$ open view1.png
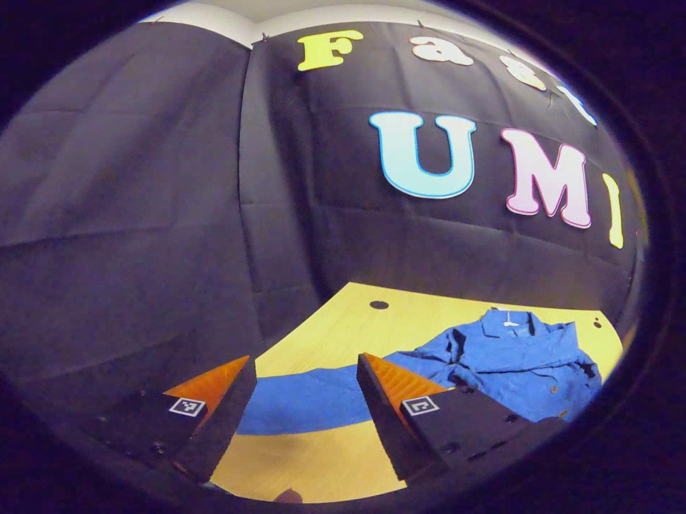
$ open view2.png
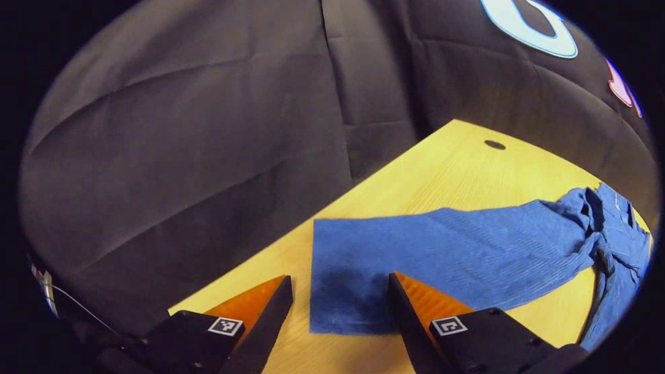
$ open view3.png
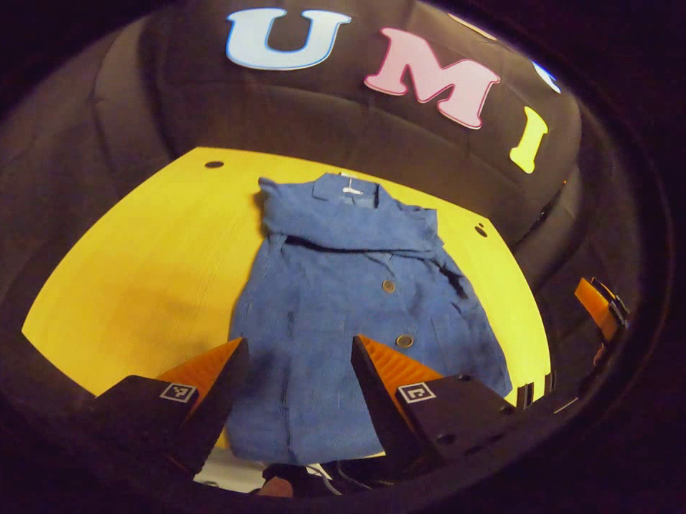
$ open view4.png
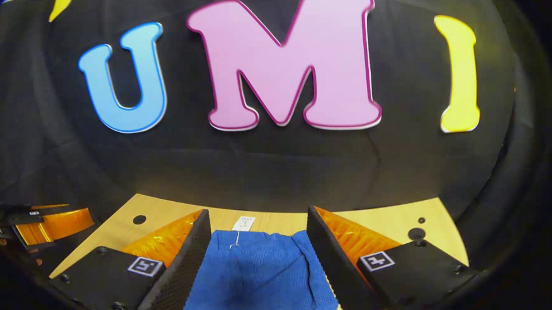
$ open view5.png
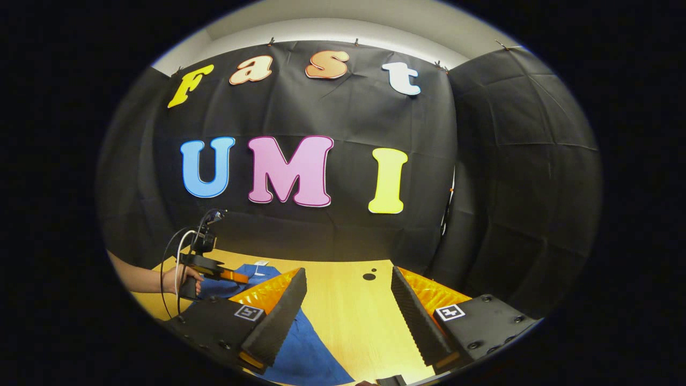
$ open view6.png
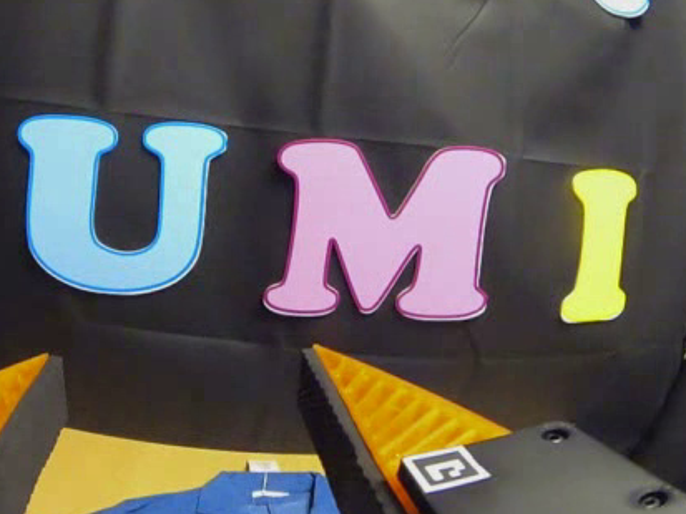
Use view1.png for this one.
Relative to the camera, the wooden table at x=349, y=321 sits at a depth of 53 centimeters.
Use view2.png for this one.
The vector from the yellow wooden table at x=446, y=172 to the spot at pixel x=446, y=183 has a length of 4 centimeters.
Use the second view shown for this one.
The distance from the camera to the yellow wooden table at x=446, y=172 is 29 centimeters.
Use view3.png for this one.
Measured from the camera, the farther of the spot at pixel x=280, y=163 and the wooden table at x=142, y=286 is the spot at pixel x=280, y=163.
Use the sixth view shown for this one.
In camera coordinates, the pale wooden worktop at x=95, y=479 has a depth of 71 centimeters.
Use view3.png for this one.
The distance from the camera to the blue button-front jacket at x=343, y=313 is 28 centimeters.
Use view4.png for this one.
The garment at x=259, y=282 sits 35 centimeters from the camera.
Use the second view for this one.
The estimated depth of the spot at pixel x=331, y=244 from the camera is 18 centimeters.
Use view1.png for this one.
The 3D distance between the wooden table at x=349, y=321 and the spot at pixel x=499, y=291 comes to 53 centimeters.
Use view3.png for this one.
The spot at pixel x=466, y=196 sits 71 centimeters from the camera.
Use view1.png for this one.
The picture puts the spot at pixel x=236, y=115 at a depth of 63 centimeters.
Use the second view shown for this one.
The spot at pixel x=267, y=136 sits 55 centimeters from the camera.
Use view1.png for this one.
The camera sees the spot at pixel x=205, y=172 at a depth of 58 centimeters.
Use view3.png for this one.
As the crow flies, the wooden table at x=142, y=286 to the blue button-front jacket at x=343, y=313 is 28 centimeters.
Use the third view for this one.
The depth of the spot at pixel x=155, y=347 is 18 centimeters.
